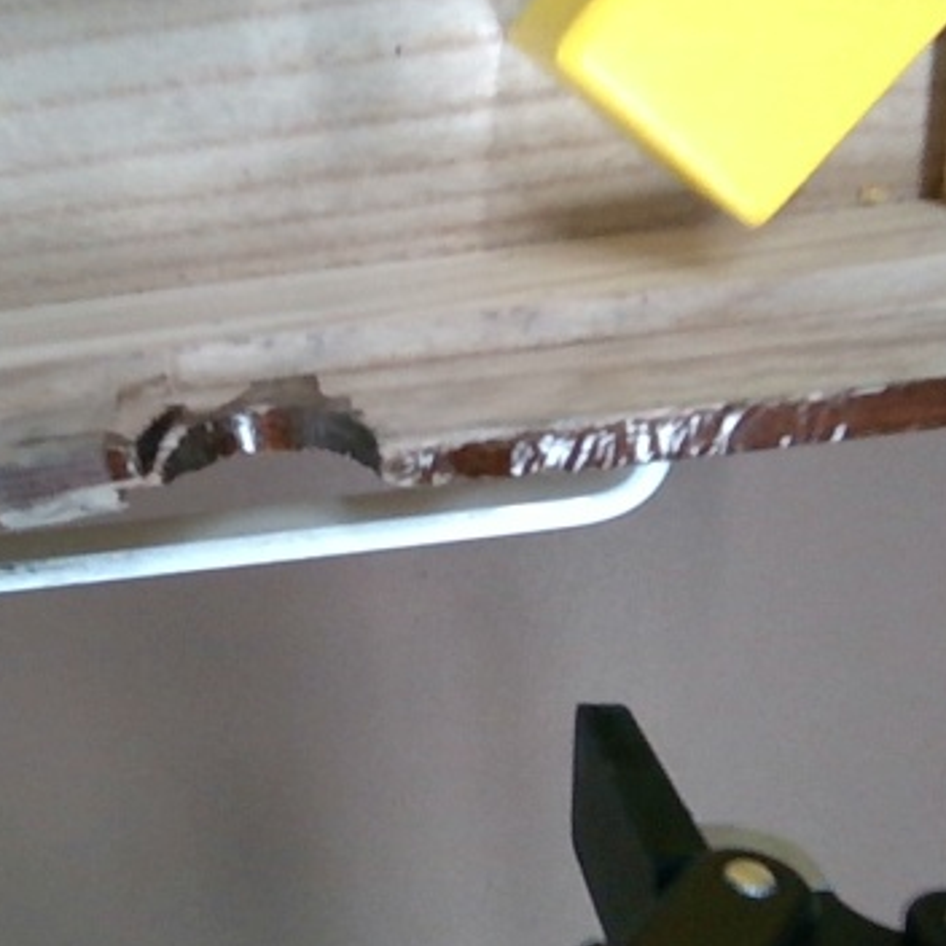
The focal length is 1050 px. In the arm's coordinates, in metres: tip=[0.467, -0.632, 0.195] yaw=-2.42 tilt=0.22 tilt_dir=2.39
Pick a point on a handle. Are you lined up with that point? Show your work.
Handle: at (275, 541)
Going straight down, the gripper lands at: (278, 570)
Error right in the picture ≈ -0.001 m
Error up in the picture ≈ 0.006 m
Picture right, in the arm's axes = (cos(yaw), sin(yaw)) = (cos(-2.42), sin(-2.42)) = (-0.751, -0.661)
Picture up, in the arm's axes = (-sin(yaw), cos(yaw)) = (0.661, -0.751)
Move = error right × picture right + error up × picture up = -0.001 × (-0.751, -0.661) + 0.006 × (0.661, -0.751) = (0.005, -0.004) m
New position = tip + move = (0.467, -0.632) + (0.005, -0.004) = (0.472, -0.636) m
Distance to move = √(0.005² + (-0.004)²) = 0.006 m
Lined up (within 0.02 m)? 0.006 < 0.02, so yes
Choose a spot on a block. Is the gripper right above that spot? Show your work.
Block: at (743, 9)
Going straight down, the gripper lands at: (278, 570)
Error right in the picture ≈ 0.079 m
Error up in the picture ≈ 0.111 m
Picture right, in the arm's axes = (cos(yaw), sin(yaw)) = (cos(-2.42), sin(-2.42)) = (-0.751, -0.661)
Picture up, in the arm's axes = (-sin(yaw), cos(yaw)) = (0.661, -0.751)
Move = error right × picture right + error up × picture up = 0.079 × (-0.751, -0.661) + 0.111 × (0.661, -0.751) = (0.014, -0.136) m
New position = tip + move = (0.467, -0.632) + (0.014, -0.136) = (0.481, -0.768) m
Distance to move = √(0.014² + (-0.136)²) = 0.137 m
Lined up (within 0.02 m)? 0.137 ≥ 0.02, so no
